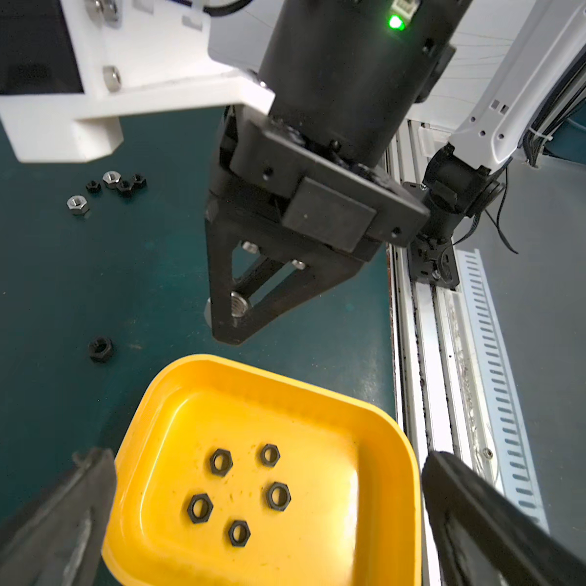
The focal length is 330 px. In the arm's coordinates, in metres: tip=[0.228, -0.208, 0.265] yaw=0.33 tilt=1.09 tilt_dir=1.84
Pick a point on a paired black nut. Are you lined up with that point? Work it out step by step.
Paired black nut: pixel (220, 462)
Where the gripper would land if lowered straight down: (239, 512)
Gap right in the image ≈ -0.021 m
Gap up in the image ≈ 0.039 m
Image right, in the arm's axes = (cos(yaw), sin(yaw)) = (cos(0.33), sin(0.33)) = (0.946, 0.324)
Image up, in the arm's axes = (-sin(yaw), cos(yaw)) = (-0.324, 0.946)
Move = gap right × image right + gap up × image up = -0.021 × (0.946, 0.324) + 0.039 × (-0.324, 0.946) = (-0.033, 0.030) m
Goal = tip + move = (0.228, -0.208) + (-0.033, 0.030) = (0.195, -0.178) m
Length of the move = √((-0.033)² + 0.030²) = 0.045 m
Lined up (within 0.02 m)? 0.045 ≥ 0.02, so no
